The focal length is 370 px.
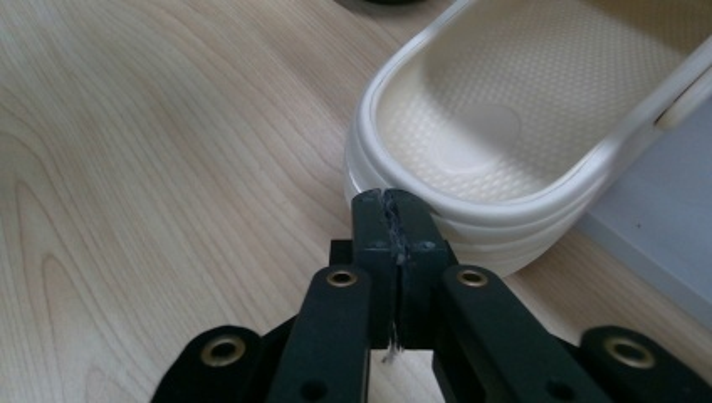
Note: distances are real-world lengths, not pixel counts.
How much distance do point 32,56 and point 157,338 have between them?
20.7 centimetres

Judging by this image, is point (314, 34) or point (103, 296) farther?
point (314, 34)

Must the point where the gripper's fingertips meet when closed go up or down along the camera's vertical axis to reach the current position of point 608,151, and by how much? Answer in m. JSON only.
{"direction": "up", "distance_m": 0.019}

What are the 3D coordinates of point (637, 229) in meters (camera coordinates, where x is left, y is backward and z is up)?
(-0.116, -0.149, -0.012)

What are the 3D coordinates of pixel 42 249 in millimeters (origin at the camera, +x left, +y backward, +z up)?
(141, -164, -22)

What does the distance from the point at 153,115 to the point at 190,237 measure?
82 mm

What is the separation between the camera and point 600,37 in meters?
0.167

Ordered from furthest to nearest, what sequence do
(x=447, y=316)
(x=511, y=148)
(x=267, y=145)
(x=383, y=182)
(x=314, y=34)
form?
(x=314, y=34), (x=267, y=145), (x=511, y=148), (x=383, y=182), (x=447, y=316)

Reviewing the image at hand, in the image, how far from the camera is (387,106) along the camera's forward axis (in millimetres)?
132

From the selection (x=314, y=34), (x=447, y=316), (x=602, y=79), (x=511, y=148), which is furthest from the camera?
(x=314, y=34)

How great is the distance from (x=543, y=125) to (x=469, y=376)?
0.109 m

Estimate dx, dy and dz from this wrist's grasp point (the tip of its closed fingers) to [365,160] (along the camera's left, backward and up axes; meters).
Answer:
(0.006, -0.002, 0.019)

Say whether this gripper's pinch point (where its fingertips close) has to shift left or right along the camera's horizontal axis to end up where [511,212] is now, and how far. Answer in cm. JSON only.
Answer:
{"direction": "right", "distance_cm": 3.0}

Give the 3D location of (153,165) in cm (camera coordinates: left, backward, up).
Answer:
(10.2, -18.4, 1.8)

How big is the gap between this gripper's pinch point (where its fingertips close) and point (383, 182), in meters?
0.013

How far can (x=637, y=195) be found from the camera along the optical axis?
15.7 cm

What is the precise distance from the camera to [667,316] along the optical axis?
142 mm

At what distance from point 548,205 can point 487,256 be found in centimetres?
2.4

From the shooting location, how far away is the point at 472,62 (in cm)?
16.1

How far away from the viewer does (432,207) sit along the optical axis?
3.77 inches

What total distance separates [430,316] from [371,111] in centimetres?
6.8

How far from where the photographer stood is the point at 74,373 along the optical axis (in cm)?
13.9

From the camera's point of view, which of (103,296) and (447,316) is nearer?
(447,316)

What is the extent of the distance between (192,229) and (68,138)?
9.6cm

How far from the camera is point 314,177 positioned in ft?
0.580

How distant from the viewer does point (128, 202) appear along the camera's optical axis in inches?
6.85
